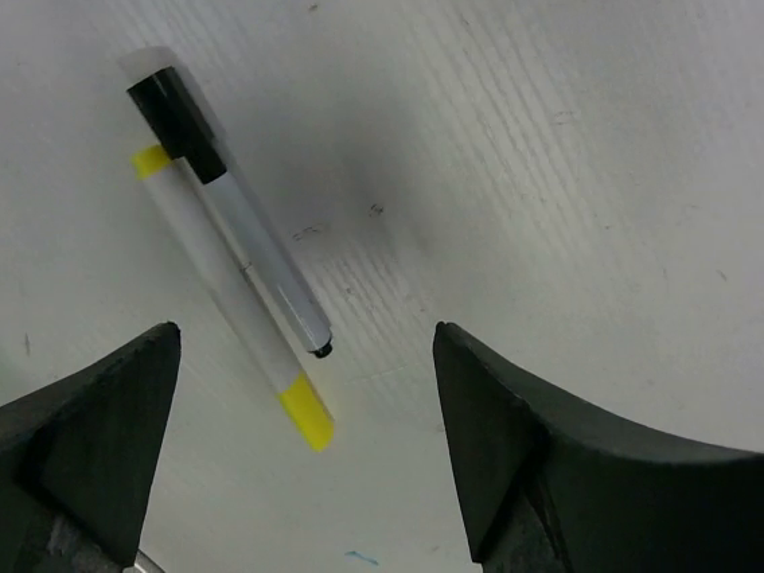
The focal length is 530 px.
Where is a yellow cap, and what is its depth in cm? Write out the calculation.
Location: (307, 413)
Edge pixels: (292, 422), (323, 403)
Span in the image = √((323 - 292)² + (422 - 403)²) = 36 px
True span ≈ 1.3 cm
Distance = focal length · true span / span in the image = 530 · 1.3 / 36 = 19.1 cm
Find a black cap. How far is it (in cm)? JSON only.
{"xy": [178, 125], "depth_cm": 14.6}
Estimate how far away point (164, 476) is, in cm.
21.2
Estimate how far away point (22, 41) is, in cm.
15.0
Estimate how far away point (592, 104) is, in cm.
15.4
